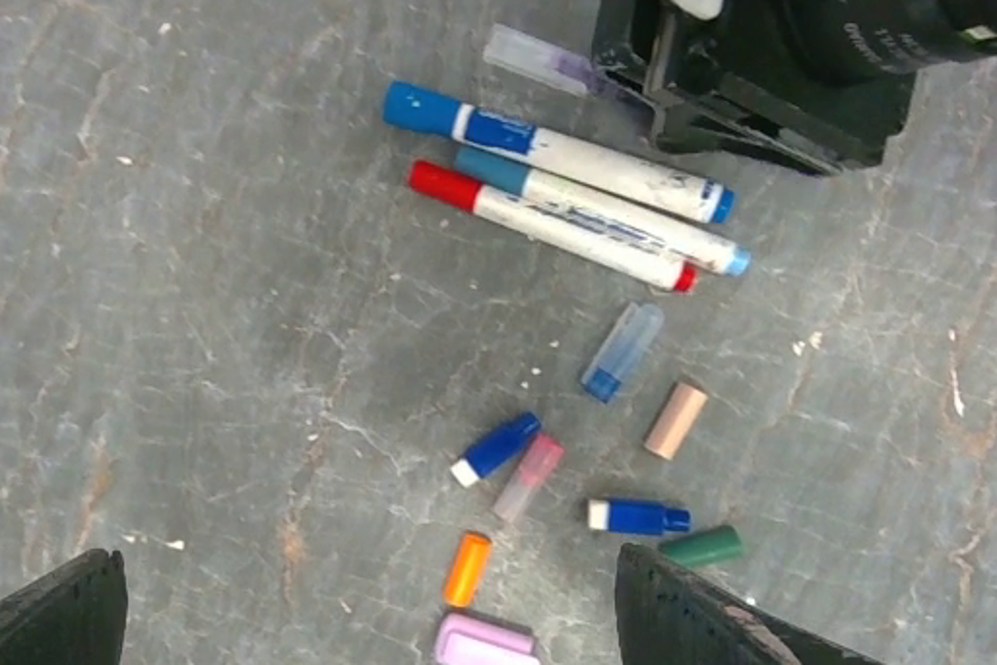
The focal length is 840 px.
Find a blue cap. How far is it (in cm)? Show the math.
Location: (418, 107)
Endpoints: (384, 98), (454, 120)
Span in the image = √((454 - 384)² + (120 - 98)²) = 73 px
True span ≈ 3.0 cm
Depth = focal length · true span / span in the image = 840 · 3.0 / 73 = 34.5 cm
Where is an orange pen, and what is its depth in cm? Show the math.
Location: (476, 543)
Endpoints: (454, 607), (479, 534)
Span in the image = √((479 - 454)² + (607 - 534)²) = 77 px
True span ≈ 3.4 cm
Depth = focal length · true span / span in the image = 840 · 3.4 / 77 = 37.1 cm
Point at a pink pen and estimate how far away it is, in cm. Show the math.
Location: (544, 450)
Endpoints: (500, 518), (554, 438)
Span in the image = √((554 - 500)² + (518 - 438)²) = 97 px
True span ≈ 4.1 cm
Depth = focal length · true span / span in the image = 840 · 4.1 / 97 = 35.5 cm
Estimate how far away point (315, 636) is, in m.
0.39
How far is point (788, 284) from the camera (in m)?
0.33
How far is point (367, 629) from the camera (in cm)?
38.4
